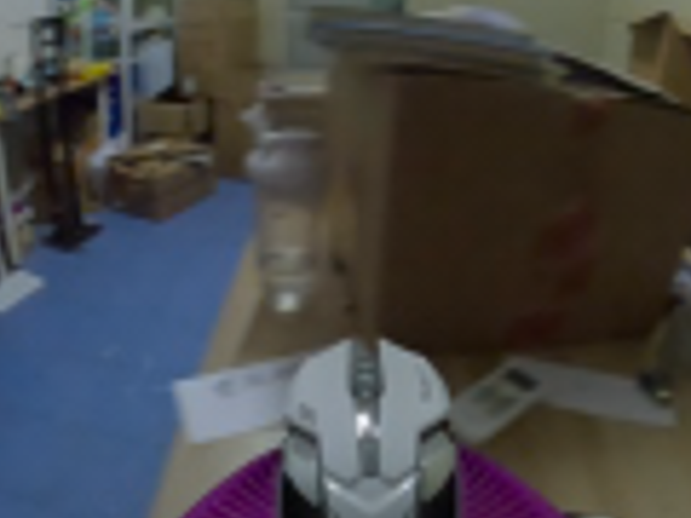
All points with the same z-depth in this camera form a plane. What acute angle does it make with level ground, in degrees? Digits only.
62

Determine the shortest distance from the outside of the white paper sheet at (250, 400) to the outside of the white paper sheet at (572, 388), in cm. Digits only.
24

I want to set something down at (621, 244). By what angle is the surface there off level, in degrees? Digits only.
90

